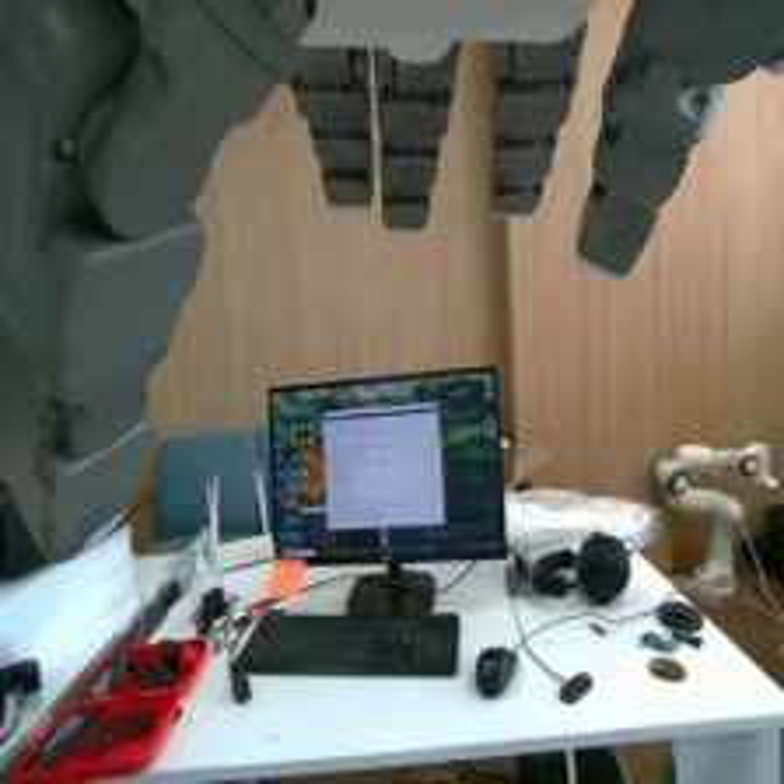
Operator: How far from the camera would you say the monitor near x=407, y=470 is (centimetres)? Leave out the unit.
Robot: 110.0
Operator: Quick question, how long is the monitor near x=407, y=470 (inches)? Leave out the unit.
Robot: 20.9
